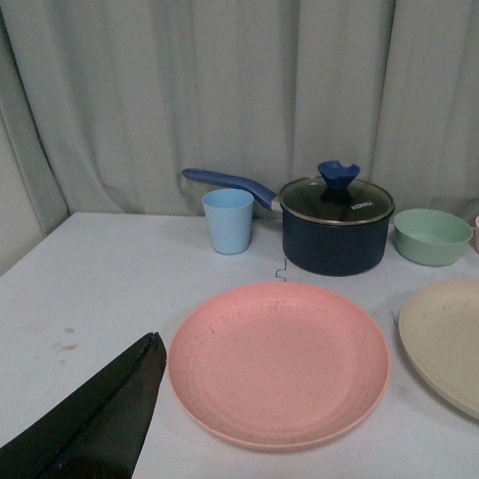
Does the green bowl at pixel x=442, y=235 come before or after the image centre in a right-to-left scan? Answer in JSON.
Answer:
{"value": "before"}
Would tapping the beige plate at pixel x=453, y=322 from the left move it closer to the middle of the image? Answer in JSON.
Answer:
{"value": "no"}
